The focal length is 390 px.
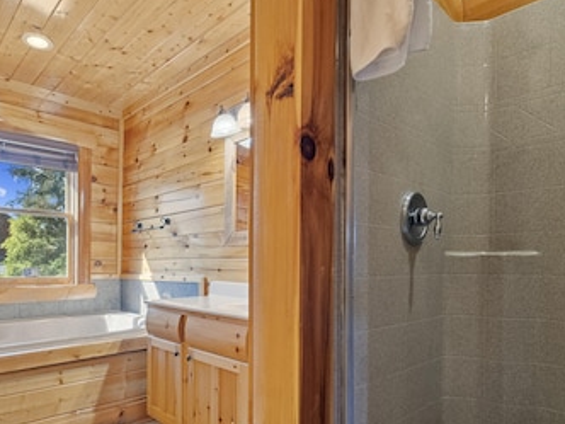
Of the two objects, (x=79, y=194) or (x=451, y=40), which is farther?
(x=79, y=194)

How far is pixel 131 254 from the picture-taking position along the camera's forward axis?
3.37 metres

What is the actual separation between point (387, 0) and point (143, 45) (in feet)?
6.95

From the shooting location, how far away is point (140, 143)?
11.2 feet

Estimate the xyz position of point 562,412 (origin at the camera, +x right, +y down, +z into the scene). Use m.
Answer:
(0.92, 0.70, 1.47)

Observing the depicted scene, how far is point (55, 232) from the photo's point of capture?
3.08 metres

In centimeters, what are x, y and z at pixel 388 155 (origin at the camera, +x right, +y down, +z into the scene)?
(30, -15, 132)

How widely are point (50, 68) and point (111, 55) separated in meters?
0.52

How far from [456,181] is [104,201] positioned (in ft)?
9.31

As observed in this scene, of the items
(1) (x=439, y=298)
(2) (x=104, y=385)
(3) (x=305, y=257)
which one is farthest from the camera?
(2) (x=104, y=385)

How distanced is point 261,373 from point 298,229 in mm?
372

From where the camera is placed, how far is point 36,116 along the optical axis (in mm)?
3026

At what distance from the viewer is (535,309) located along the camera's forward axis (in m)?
1.57

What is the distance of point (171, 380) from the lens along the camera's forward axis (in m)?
2.12

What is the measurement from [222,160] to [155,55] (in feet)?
2.84

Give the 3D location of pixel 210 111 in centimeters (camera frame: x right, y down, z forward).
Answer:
(-56, -70, 292)

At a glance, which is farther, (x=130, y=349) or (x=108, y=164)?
(x=108, y=164)

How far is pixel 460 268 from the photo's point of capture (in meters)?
1.65

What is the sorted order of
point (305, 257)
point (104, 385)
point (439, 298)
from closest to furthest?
point (305, 257), point (439, 298), point (104, 385)

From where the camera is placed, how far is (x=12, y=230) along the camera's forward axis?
2.84 meters

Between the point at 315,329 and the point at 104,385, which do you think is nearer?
the point at 315,329

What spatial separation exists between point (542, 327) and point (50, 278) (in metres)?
3.20

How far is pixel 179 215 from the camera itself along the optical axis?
299 centimetres
